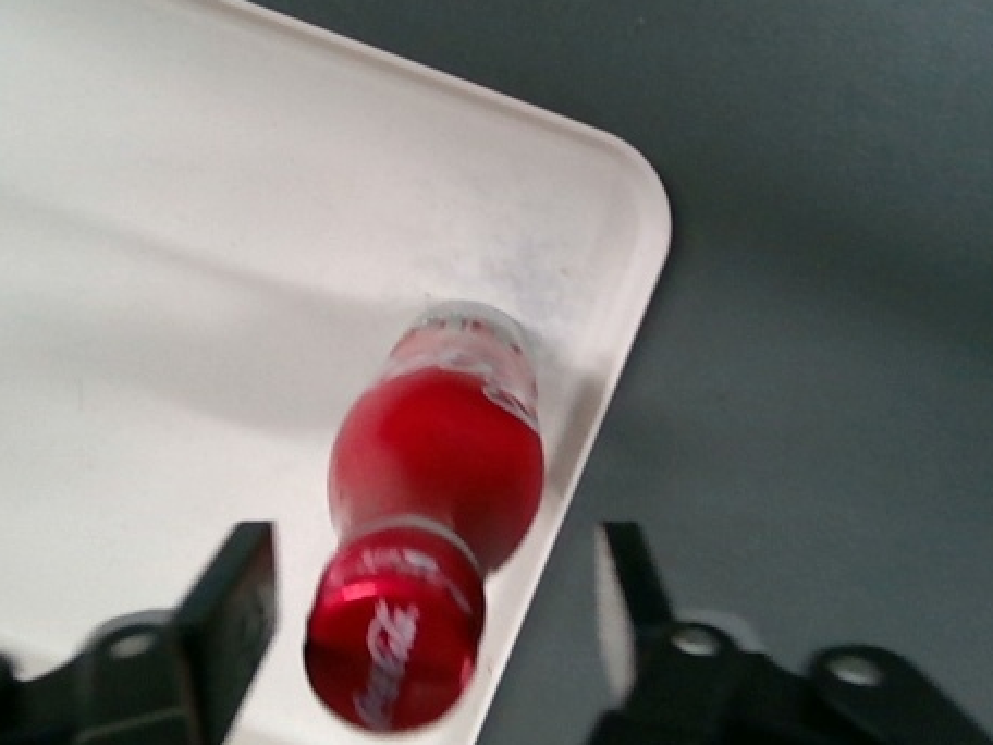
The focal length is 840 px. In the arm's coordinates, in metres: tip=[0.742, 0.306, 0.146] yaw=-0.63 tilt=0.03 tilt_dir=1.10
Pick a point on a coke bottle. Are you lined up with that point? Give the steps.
Coke bottle: at (434, 499)
Going straight down, the gripper lands at: (426, 558)
Gap right in the picture ≈ 0.001 m
Gap up in the picture ≈ 0.007 m
Picture right, in the arm's axes = (cos(yaw), sin(yaw)) = (cos(-0.63), sin(-0.63)) = (0.808, -0.589)
Picture up, in the arm's axes = (-sin(yaw), cos(yaw)) = (0.589, 0.808)
Move = gap right * picture right + gap up * picture up = 0.001 * (0.808, -0.589) + 0.007 * (0.589, 0.808) = (0.005, 0.005) m
Goal = tip + move = (0.742, 0.306) + (0.005, 0.005) = (0.747, 0.311) m
Distance to move = sqrt(0.005^2 + 0.005^2) = 0.007 m
Lined up (within 0.02 m)? 0.007 < 0.02, so yes
